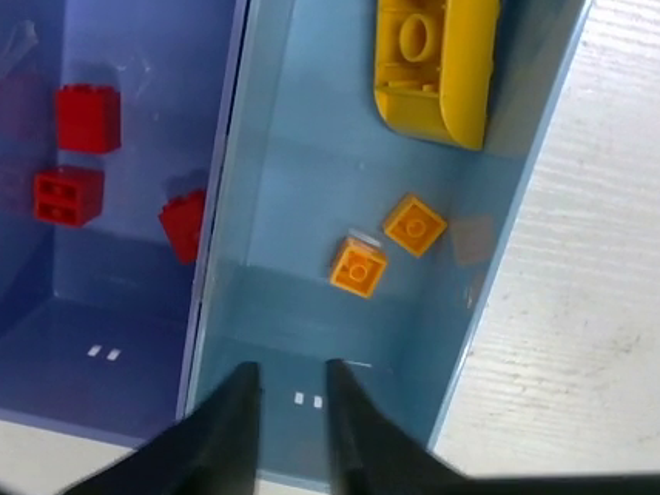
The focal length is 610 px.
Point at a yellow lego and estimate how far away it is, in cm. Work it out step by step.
Position in the image: (415, 227)
Edge pixels: (394, 209), (433, 241)
Size in pixels = √((433 - 394)² + (241 - 209)²) = 50 px
Actual size ≈ 1.8 cm
Depth = focal length × actual size / size in pixels = 610 × 1.8 / 50 = 22.0 cm
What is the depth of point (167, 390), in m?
0.200
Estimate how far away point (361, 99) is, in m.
0.207
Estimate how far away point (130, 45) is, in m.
0.204
